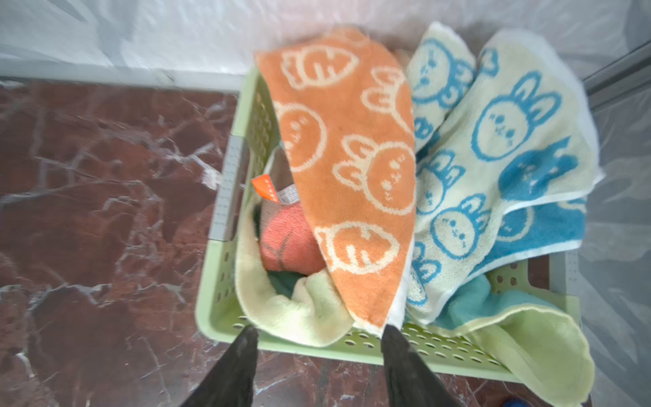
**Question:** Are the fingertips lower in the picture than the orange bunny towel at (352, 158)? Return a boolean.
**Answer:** True.

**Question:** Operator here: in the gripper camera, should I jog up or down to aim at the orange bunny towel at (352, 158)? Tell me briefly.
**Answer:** Up, in its own frame.

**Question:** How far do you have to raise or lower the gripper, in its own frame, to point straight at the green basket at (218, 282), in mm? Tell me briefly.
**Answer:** It's 39 millimeters down.

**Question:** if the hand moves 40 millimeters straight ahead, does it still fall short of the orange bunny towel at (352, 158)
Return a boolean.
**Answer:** true

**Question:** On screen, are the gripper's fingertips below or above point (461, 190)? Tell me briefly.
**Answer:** In the 2D image, the gripper's fingertips are below point (461, 190).

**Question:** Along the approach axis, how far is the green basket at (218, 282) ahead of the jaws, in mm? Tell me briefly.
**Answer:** 70 millimeters in the pointing direction.

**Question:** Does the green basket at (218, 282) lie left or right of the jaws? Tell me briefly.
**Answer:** Hmm, left.

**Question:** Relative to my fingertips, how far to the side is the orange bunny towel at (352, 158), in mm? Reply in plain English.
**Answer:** 28 millimeters to the right to line up with the orange bunny towel at (352, 158).

